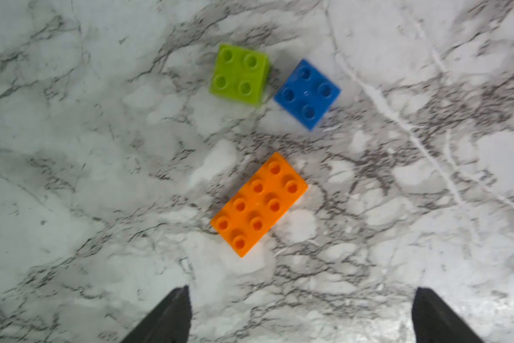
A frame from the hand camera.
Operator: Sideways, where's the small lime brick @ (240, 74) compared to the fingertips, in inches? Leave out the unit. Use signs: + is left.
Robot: 1.4
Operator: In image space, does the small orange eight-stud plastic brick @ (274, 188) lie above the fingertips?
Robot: yes
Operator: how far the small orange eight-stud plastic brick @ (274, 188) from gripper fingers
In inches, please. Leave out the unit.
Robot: 3.8
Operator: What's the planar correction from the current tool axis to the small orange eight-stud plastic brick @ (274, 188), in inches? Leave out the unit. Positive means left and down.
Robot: (0.6, 1.0)
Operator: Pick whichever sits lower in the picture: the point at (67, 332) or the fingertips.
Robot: the point at (67, 332)
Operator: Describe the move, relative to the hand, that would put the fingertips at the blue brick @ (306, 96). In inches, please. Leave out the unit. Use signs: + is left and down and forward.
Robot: (-0.2, -1.1, 4.4)
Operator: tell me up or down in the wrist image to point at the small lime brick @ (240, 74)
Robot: up
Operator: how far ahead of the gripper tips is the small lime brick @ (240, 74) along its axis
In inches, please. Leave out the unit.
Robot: 4.7
